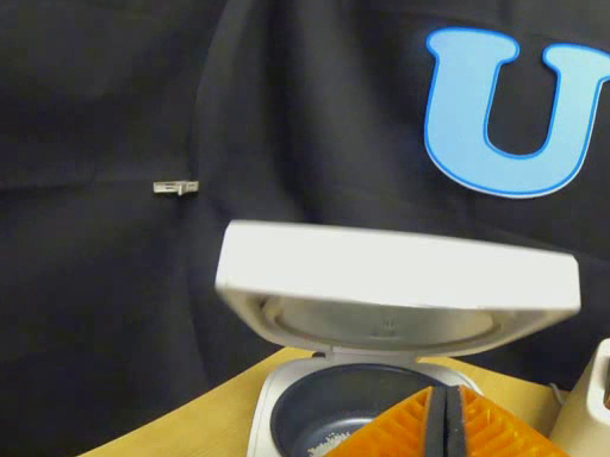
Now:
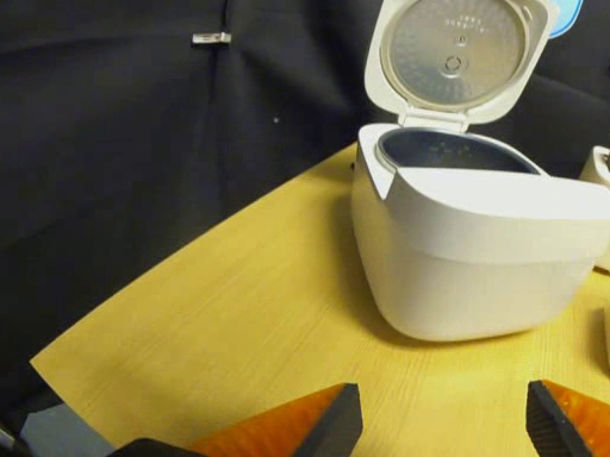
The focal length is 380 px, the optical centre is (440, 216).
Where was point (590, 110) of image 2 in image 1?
[604, 280]
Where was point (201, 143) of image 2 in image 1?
[177, 293]
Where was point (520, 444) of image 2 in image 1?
out of view
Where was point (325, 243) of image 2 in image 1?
out of view
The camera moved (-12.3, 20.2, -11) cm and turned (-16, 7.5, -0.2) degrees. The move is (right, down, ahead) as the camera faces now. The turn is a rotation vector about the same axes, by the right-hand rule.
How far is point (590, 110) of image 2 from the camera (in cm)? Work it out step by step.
In image 1: (604, 280)
Lens distortion: too large to triangulate
Estimated depth ≈ 73.8 cm
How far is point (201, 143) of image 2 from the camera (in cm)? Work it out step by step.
In image 1: (177, 293)
Lens distortion: too large to triangulate
Estimated depth ≈ 75.3 cm
